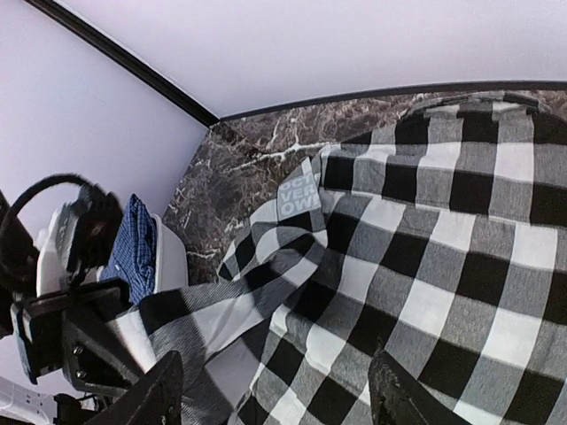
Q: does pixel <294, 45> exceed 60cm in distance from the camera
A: no
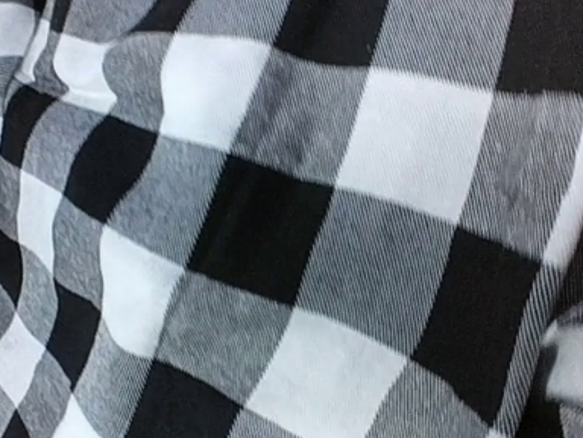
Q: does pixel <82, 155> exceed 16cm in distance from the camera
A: yes
